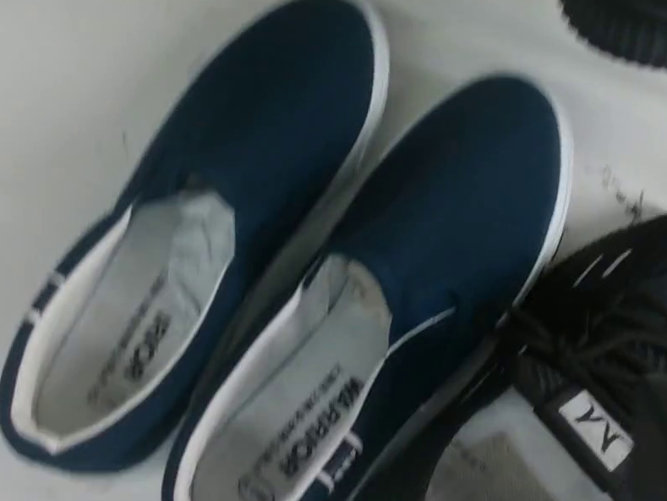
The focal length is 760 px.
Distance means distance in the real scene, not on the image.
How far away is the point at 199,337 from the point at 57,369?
0.201ft

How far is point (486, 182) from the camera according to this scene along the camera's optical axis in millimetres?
322

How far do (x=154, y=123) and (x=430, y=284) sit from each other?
18.6 cm

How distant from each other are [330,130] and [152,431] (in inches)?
5.89

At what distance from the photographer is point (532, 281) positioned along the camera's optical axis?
33.3 centimetres

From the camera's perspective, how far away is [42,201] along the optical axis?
1.285ft

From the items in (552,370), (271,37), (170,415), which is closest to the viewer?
(552,370)

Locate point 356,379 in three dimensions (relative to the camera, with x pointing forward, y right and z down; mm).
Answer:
(307, 9, 52)

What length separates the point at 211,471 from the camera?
30.1 cm

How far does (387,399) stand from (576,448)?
7.9cm

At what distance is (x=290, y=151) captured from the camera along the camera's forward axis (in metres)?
0.33

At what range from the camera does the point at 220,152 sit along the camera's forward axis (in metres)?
0.32

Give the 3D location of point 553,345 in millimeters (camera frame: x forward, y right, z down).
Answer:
(264, 77, 33)

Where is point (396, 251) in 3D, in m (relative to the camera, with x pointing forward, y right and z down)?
(0.299, 0.025, 0.000)

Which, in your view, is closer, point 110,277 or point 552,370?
point 552,370

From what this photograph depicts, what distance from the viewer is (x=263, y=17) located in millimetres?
387

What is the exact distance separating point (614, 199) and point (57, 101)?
0.29 metres

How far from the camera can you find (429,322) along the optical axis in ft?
0.99

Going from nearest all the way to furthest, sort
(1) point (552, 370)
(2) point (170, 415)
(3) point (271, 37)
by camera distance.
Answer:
(1) point (552, 370) → (2) point (170, 415) → (3) point (271, 37)

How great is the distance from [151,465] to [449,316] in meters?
0.15

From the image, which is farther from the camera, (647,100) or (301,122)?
(647,100)

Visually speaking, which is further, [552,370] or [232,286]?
[232,286]

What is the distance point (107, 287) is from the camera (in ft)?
1.12
